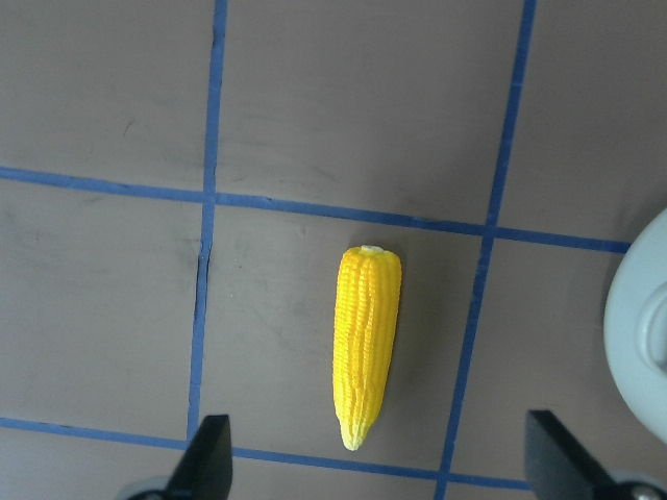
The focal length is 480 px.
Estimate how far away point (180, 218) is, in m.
0.41
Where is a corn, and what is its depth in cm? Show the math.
Position in the image: (369, 273)
Edges: (333, 345), (390, 350)
Span in pixels = √((390 − 333)² + (350 − 345)²) = 57 px
Actual span ≈ 4.7 cm
Distance from the camera = focal length × actual span ÷ span in pixels = 480 × 4.7 ÷ 57 = 39.6 cm
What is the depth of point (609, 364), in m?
0.40
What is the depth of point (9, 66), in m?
0.39
